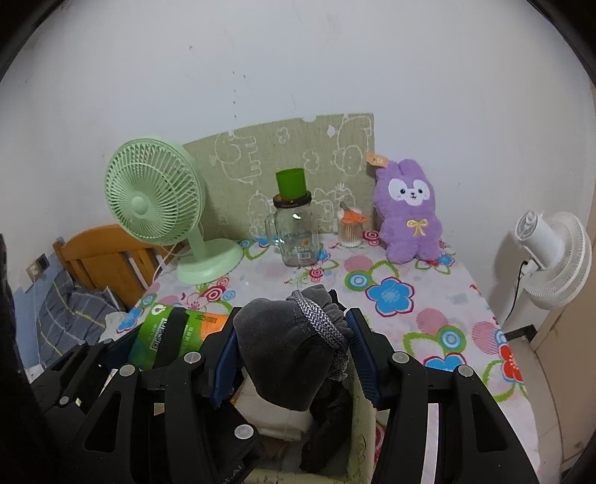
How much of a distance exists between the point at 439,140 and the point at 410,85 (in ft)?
0.477

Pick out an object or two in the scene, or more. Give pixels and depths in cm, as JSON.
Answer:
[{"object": "storage box", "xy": [359, 427], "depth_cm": 12.9}, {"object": "grey drawstring pouch", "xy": [287, 342], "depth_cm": 9.4}]

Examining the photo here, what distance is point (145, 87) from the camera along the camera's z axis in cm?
38.4

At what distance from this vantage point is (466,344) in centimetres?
23.9

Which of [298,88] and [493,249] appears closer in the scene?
[298,88]

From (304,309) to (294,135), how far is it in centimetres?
45.9

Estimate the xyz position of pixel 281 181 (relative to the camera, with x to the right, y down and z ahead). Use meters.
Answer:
(-0.026, -0.130, 0.388)

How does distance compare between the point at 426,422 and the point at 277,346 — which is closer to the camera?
the point at 426,422

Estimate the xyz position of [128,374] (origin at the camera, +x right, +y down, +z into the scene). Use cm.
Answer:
(-6.0, 4.2, 5.7)

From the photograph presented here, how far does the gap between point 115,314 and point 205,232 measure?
0.429 m

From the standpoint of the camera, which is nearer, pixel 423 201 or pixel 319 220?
pixel 423 201

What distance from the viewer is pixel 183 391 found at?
56 mm

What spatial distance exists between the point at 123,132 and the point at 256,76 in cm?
42.4

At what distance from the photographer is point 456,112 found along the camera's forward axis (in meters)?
0.358

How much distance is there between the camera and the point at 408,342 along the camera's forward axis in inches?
10.73

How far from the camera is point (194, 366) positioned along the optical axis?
0.225 ft

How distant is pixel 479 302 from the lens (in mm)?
292

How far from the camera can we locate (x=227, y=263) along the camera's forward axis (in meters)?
0.494
